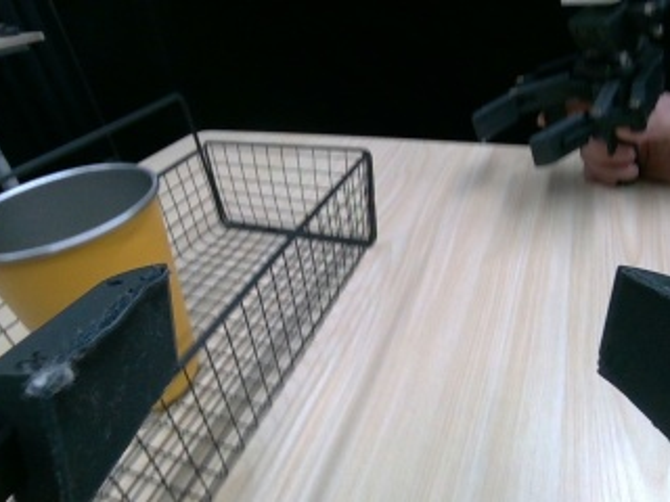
(1) Taking the point at <70, 185> as the closer one, how much farther is the point at <354, 325>?
1. 14 mm
2. 26 mm
3. 49 mm
Solution: 3. 49 mm
(2) Could you estimate how far the point at <319, 262> is from the camera?
1. 223 mm
2. 346 mm
Solution: 2. 346 mm
(3) Depth to the point at <507, 450>, please.
1. 783 mm
2. 205 mm
3. 501 mm
4. 320 mm
Solution: 2. 205 mm
(4) Tell me the distance between the point at <348, 325> and the point at <273, 304>.
1. 57 mm
2. 35 mm
Solution: 1. 57 mm
(5) Estimate the distance between the camera and the point at <122, 480>.
1. 217 mm
2. 118 mm
Solution: 1. 217 mm
(6) distance the point at <122, 480> and the point at <354, 325>
1. 147 mm
2. 100 mm
Solution: 1. 147 mm
